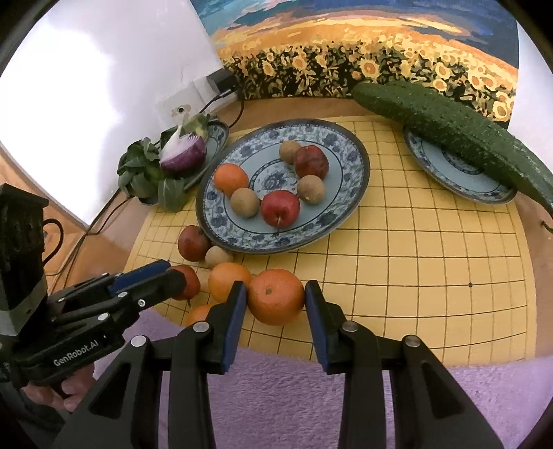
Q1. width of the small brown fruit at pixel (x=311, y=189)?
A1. 2.4 centimetres

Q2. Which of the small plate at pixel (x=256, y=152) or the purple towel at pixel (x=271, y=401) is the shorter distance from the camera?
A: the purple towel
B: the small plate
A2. A: the purple towel

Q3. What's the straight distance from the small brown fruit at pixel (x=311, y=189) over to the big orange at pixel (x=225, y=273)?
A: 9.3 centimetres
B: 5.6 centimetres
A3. A: 9.3 centimetres

